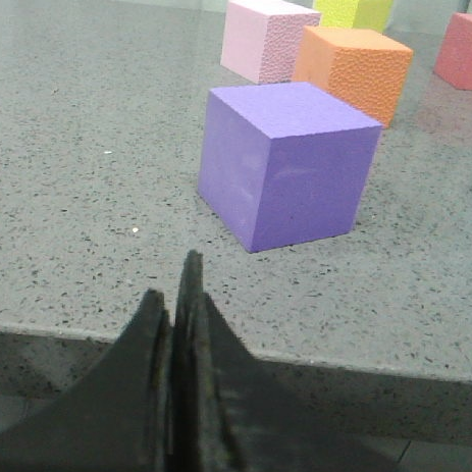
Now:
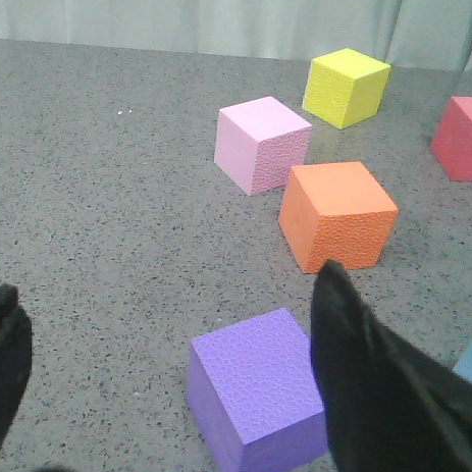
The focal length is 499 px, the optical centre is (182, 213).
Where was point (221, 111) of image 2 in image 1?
[230, 4]
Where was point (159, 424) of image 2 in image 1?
[169, 204]
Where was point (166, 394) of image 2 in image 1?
[176, 187]
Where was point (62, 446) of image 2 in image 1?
[63, 211]
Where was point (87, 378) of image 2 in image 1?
[91, 173]
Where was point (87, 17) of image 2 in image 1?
out of view
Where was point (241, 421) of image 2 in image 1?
[267, 127]
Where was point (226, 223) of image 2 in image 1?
hidden
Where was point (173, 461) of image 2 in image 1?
[185, 227]
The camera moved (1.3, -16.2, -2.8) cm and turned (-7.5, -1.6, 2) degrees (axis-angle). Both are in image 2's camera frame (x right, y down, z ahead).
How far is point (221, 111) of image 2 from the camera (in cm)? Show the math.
In image 1: (230, 4)
Lens distortion: small
Without the rotation = (230, 4) rotated by (7.5, 1.6, -2) degrees = (239, -80)
Disparity in y = -80 - 111 = -191 px
Pixels from centre = -80 - 213 = -293 px
Depth = (focal length · move down - pixels from centre · move ahead) / disparity = (499 · (-16.2) - (-293) · (-2.8)) / (-191) = (-8083.8 - 820.4) / (-191) = -8904.2 / (-191) = 46.6 cm
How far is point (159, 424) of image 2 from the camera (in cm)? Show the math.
In image 1: (169, 204)
Lens distortion: small
Without the rotation = (169, 204) rotated by (7.5, 1.6, -2) degrees = (181, 138)
Disparity in y = 138 - 424 = -286 px
Pixels from centre = 138 - 213 = -75 px
Depth = (focal length · move down - pixels from centre · move ahead) / disparity = (499 · (-16.2) - (-75) · (-2.8)) / (-286) = (-8083.8 - 210) / (-286) = -8293.8 / (-286) = 29.0 cm
